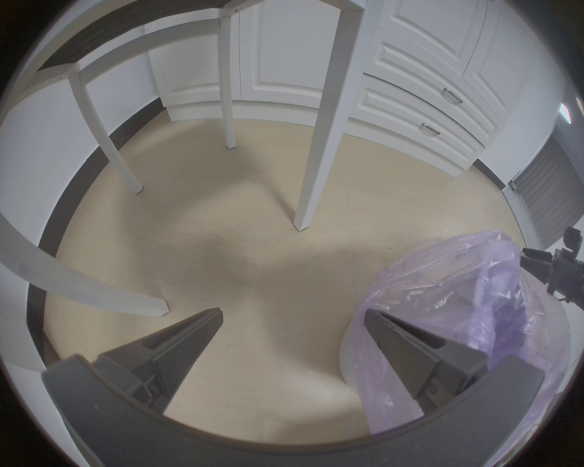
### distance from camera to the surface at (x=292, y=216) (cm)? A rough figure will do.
~36 cm.

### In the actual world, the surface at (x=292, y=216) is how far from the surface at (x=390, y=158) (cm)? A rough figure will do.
~54 cm.

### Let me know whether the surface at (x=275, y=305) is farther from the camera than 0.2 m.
Yes.

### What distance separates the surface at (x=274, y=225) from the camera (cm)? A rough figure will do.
~35 cm.

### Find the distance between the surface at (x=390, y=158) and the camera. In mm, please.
~558 mm.

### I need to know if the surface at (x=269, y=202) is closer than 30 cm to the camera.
No.

